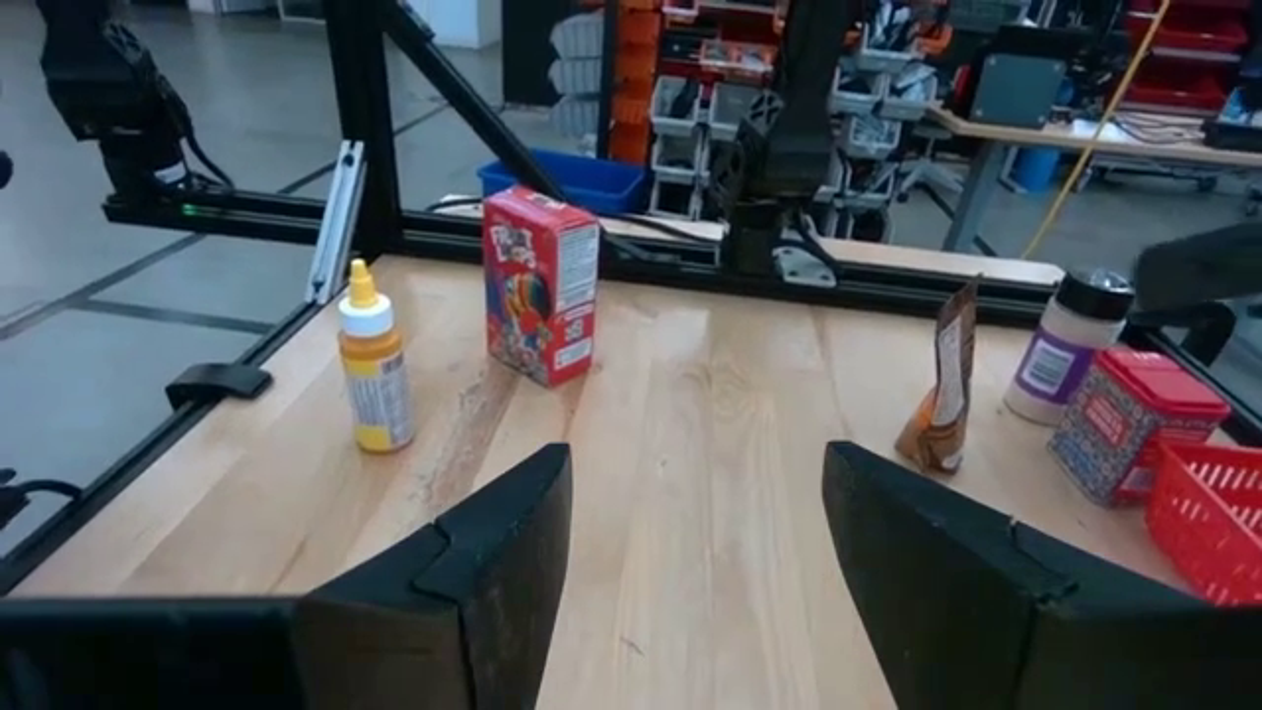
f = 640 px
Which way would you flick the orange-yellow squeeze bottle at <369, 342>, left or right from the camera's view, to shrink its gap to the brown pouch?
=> Right.
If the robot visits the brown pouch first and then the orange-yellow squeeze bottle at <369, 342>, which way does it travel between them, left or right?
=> Left.
